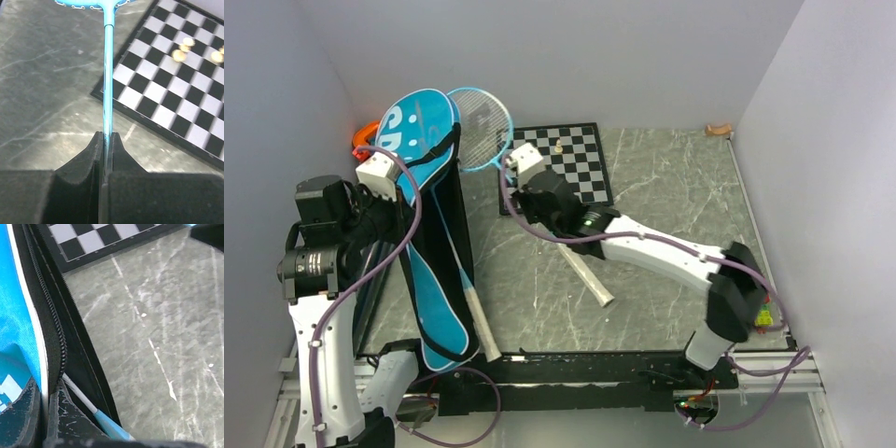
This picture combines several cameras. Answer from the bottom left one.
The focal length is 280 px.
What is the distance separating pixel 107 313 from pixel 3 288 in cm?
36.0

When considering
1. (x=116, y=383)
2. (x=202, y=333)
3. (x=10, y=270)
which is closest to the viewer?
(x=10, y=270)

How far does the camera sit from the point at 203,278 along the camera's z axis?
1.837ft

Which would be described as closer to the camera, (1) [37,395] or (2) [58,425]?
(2) [58,425]

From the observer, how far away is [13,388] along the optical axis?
0.149 m

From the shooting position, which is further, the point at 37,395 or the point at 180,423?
the point at 180,423

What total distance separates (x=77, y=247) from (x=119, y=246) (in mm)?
73

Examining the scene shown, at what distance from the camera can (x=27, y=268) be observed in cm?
12.9

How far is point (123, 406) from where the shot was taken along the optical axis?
46.0 cm

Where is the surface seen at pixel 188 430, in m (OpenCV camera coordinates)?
(0.121, 0.153, 0.479)

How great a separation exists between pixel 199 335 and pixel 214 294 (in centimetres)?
8.7

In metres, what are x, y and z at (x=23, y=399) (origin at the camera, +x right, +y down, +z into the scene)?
(-0.033, 0.024, 0.103)

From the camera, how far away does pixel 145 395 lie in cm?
47.4

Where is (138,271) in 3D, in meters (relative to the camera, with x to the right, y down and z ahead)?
(0.044, -0.115, 0.528)

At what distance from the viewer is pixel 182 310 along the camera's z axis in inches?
20.92

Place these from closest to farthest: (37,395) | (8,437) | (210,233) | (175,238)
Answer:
(8,437), (37,395), (210,233), (175,238)

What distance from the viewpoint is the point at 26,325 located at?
129 millimetres

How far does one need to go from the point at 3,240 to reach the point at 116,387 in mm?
356

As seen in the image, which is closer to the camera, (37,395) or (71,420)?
(71,420)

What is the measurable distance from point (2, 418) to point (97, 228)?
0.471 metres

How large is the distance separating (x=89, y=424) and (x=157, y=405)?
0.409 meters

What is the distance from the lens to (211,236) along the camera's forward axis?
28.1 centimetres

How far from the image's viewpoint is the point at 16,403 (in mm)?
98
